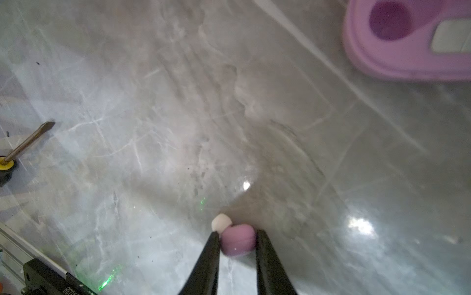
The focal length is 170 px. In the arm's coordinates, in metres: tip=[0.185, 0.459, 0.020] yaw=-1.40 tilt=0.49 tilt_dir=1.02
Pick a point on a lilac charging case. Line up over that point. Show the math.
Lilac charging case: at (390, 29)
Where the gripper would land: (233, 241)
Gap right in the image ≈ 0.060 m
Gap up in the image ≈ 0.093 m
Image right, in the arm's axes = (cos(yaw), sin(yaw)) = (cos(-1.40), sin(-1.40)) = (0.170, -0.985)
Image up, in the arm's axes = (-sin(yaw), cos(yaw)) = (0.985, 0.170)
Move = gap right × image right + gap up × image up = 0.060 × (0.170, -0.985) + 0.093 × (0.985, 0.170) = (0.102, -0.043) m
New position = tip + move = (0.185, 0.459) + (0.102, -0.043) = (0.287, 0.416) m
Distance to move = √(0.102² + (-0.043)²) = 0.111 m
Lined up before moving (within 0.02 m)? 0.111 ≥ 0.02, so no
